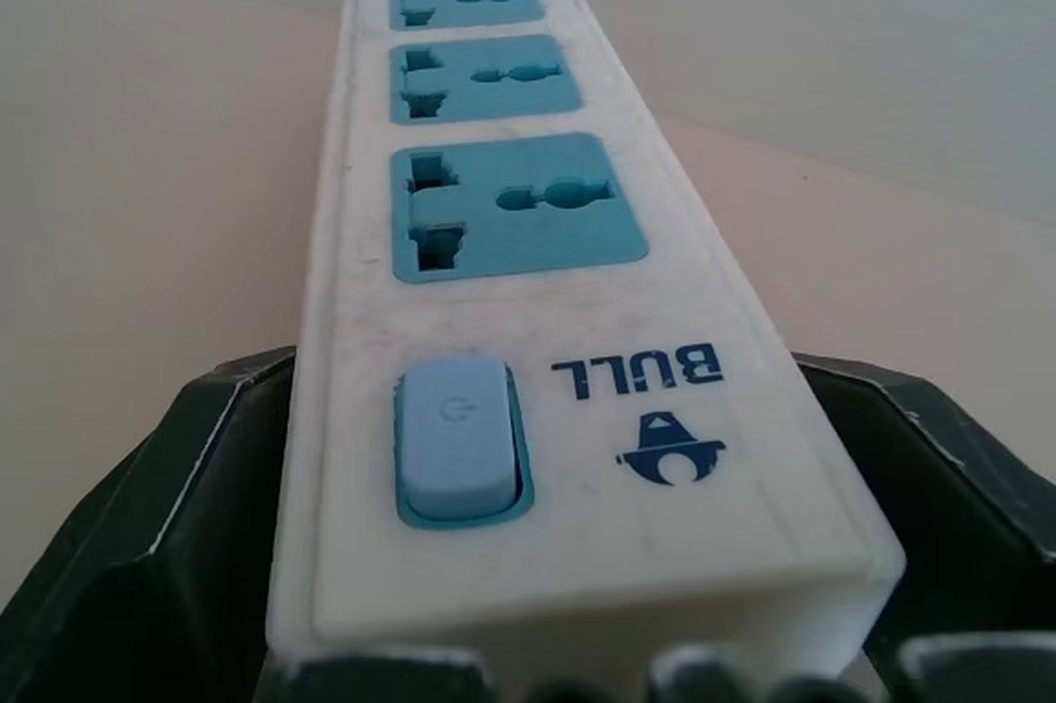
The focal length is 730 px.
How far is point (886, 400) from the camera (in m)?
0.071
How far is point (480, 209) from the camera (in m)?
0.092
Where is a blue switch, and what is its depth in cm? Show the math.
Pixel: (452, 449)
Opposite edges: (452, 356), (464, 524)
Apparent size = sqrt((464 - 452)^2 + (524 - 356)^2) = 168 px
Real size ≈ 1.6 cm
Depth = focal length * real size / apparent size = 730 * 1.6 / 168 = 7.0 cm
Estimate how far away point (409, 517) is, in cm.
6.3
